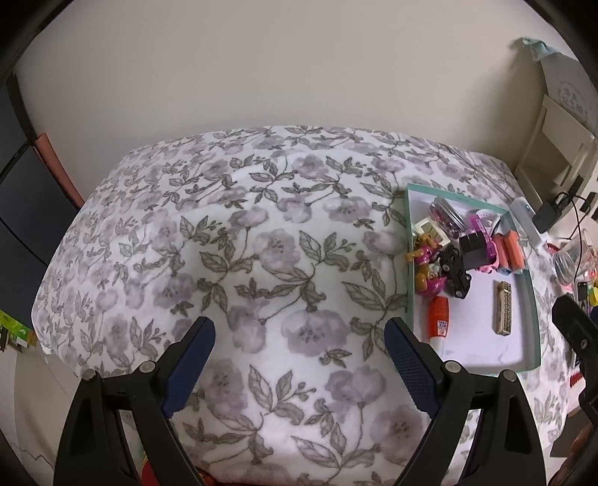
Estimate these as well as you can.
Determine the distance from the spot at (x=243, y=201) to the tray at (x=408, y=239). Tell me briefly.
I get 27.4 cm.
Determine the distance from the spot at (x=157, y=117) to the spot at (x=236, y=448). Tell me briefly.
I get 86.5 cm.
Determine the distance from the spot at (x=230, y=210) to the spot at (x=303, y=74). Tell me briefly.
I get 38.7 cm.
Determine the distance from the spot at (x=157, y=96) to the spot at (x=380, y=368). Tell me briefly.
I get 86.7 cm.
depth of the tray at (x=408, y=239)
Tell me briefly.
Maybe 29.9 cm.
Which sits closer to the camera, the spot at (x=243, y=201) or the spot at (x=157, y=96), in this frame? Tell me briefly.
That would be the spot at (x=243, y=201).
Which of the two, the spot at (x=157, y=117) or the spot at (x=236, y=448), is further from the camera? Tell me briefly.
The spot at (x=157, y=117) is the more distant one.
